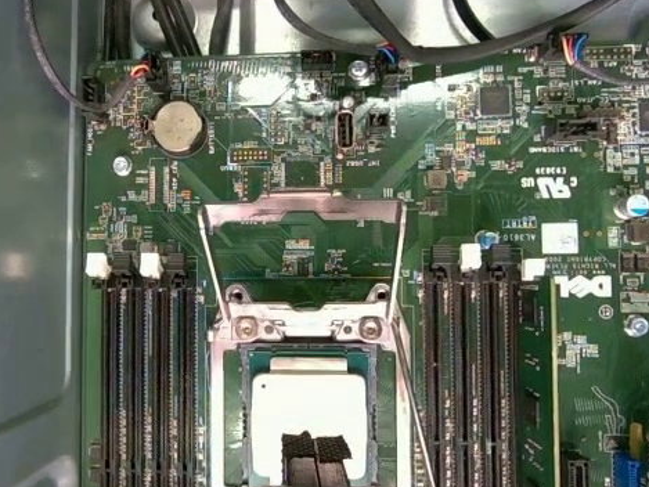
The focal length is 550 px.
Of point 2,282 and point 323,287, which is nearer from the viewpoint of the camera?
point 2,282

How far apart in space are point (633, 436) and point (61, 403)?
20.8cm

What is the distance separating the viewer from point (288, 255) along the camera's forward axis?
0.697 ft

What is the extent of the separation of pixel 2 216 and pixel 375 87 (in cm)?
14.2

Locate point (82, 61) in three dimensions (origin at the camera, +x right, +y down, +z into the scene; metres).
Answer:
(-0.099, -0.074, 0.215)

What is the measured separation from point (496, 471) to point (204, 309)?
125 mm

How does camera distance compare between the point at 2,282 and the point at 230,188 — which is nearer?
the point at 2,282

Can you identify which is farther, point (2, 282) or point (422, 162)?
point (422, 162)

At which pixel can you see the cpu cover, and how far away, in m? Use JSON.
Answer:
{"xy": [302, 209], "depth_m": 0.212}

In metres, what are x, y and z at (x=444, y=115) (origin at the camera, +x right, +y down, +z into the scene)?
(0.046, -0.049, 0.215)

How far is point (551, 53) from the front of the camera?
0.680 feet

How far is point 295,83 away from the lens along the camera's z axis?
0.216m

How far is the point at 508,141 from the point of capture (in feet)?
0.703

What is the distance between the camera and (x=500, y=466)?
0.676 ft

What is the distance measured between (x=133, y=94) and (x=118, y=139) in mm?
19

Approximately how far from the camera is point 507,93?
21.5cm

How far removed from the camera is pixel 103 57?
8.99 inches

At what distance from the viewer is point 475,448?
0.206 metres
